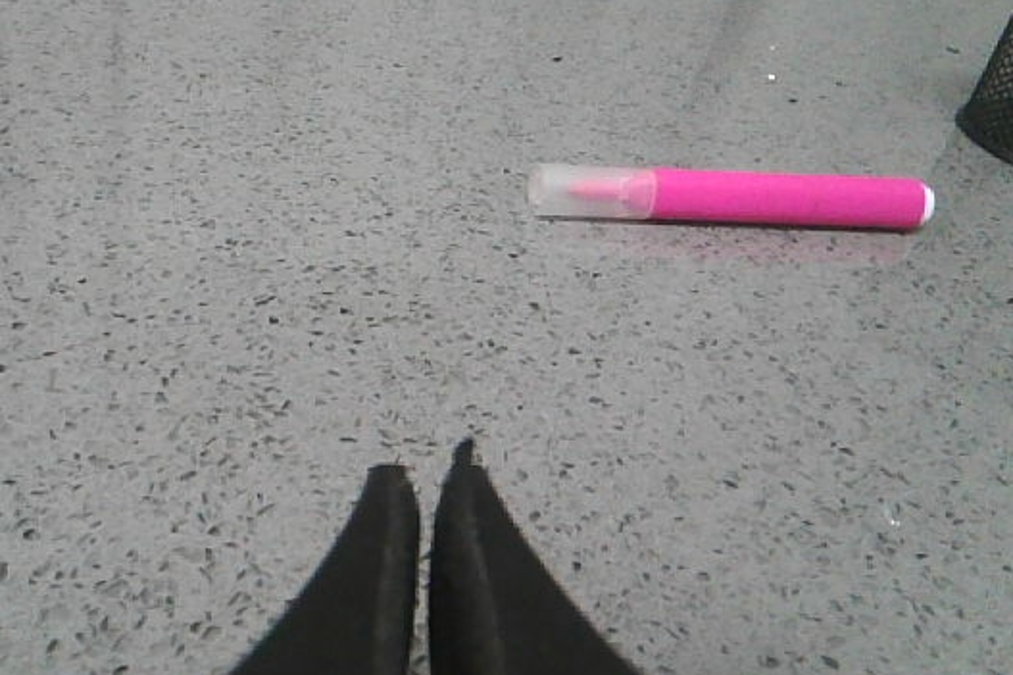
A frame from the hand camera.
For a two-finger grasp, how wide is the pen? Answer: 1.7 centimeters.
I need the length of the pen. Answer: 13.3 centimeters.
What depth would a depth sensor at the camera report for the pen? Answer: 28.9 centimeters.
